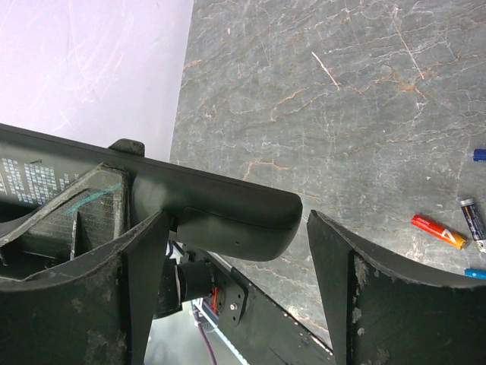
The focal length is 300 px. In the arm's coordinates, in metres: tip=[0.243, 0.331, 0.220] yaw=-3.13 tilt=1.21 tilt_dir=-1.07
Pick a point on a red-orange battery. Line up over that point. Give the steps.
Red-orange battery: at (429, 226)
Where the gripper would land: (237, 219)
Error right in the picture ~ 0.021 m
Error up in the picture ~ -0.011 m
Picture right, in the arm's axes = (cos(yaw), sin(yaw)) = (cos(-3.13), sin(-3.13)) = (-1.000, -0.012)
Picture up, in the arm's axes = (-sin(yaw), cos(yaw)) = (0.012, -1.000)
Move = error right * picture right + error up * picture up = 0.021 * (-1.000, -0.012) + (-0.011) * (0.012, -1.000) = (-0.021, 0.011) m
Goal = tip + move = (0.243, 0.331) + (-0.021, 0.011) = (0.222, 0.342) m
Length of the move = sqrt((-0.021)**2 + 0.011**2) = 0.024 m
Lined up before moving (within 0.02 m)? 0.024 >= 0.02, so no
